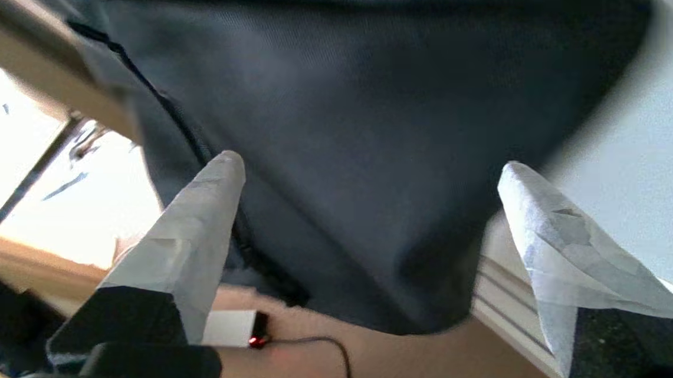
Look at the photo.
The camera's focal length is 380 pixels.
camera range gap point (539, 348) over point (647, 184): 34.8 centimeters
point (613, 200) depth: 24.7 centimeters
point (491, 352) compared to point (658, 110), nearer: point (658, 110)
depth to point (662, 162): 23.8 centimeters
point (657, 89) depth: 25.4 centimeters
estimated 3D distance, point (647, 184) to point (658, 110): 5.3 centimeters
